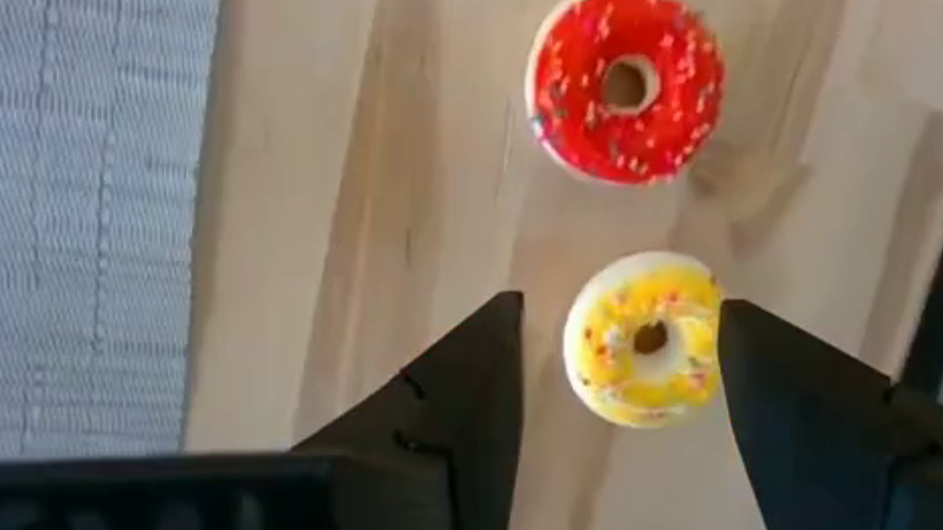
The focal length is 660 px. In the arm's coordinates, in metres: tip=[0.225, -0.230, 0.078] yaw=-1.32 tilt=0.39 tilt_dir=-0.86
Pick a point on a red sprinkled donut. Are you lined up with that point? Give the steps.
Red sprinkled donut: at (626, 81)
Spot straight below the gripper: (512, 234)
Gap right in the image: about 0.023 m
Gap up in the image: about 0.041 m
Image right, in the arm's axes = (cos(yaw), sin(yaw)) = (cos(-1.32), sin(-1.32)) = (0.248, -0.969)
Image up, in the arm's axes = (-sin(yaw), cos(yaw)) = (0.969, 0.248)
Move = gap right * image right + gap up * image up = 0.023 * (0.248, -0.969) + 0.041 * (0.969, 0.248) = (0.045, -0.012) m
Target = tip + move = (0.225, -0.230) + (0.045, -0.012) = (0.270, -0.242) m
Distance to move = sqrt(0.045^2 + (-0.012)^2) = 0.047 m
Lined up (within 0.02 m)? 0.047 >= 0.02, so no
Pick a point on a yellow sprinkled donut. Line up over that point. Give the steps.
Yellow sprinkled donut: at (642, 338)
Spot straight below the gripper: (512, 234)
Gap right in the image: about 0.033 m
Gap up in the image: about -0.030 m
Image right, in the arm's axes = (cos(yaw), sin(yaw)) = (cos(-1.32), sin(-1.32)) = (0.248, -0.969)
Image up, in the arm's axes = (-sin(yaw), cos(yaw)) = (0.969, 0.248)
Move = gap right * image right + gap up * image up = 0.033 * (0.248, -0.969) + (-0.030) * (0.969, 0.248) = (-0.021, -0.039) m
Target = tip + move = (0.225, -0.230) + (-0.021, -0.039) = (0.204, -0.269) m
Distance to move = sqrt((-0.021)^2 + (-0.039)^2) = 0.044 m
Lined up already (within 0.02 m)? 0.044 >= 0.02, so no
